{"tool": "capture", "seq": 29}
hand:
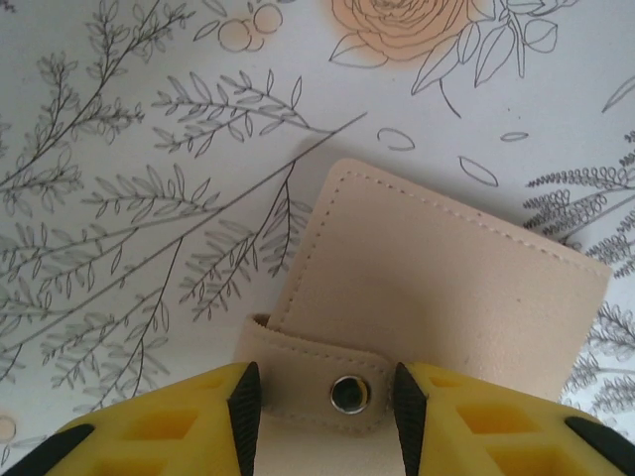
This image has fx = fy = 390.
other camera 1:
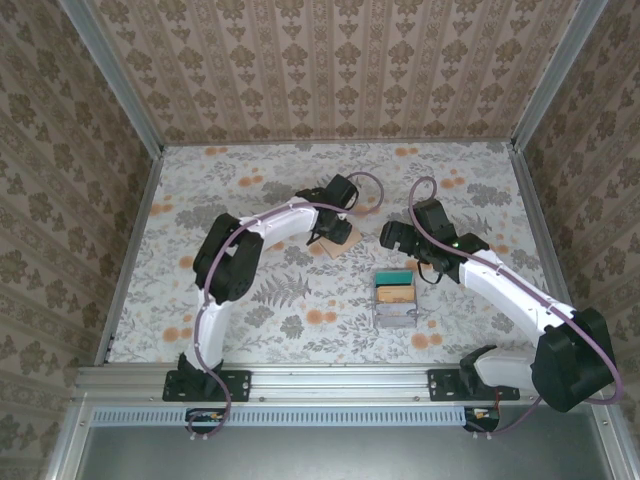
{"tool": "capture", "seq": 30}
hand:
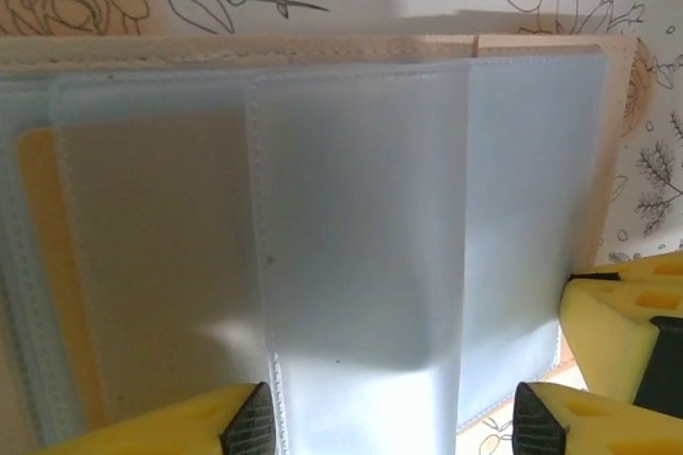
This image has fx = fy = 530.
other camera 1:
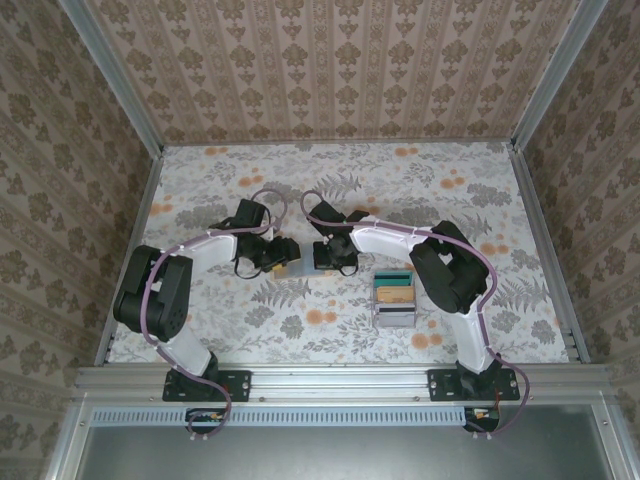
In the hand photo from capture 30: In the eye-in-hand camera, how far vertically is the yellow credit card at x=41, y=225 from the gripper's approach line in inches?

Up by 1.4 in

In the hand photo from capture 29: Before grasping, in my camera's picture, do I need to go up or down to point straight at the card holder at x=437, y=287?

Up

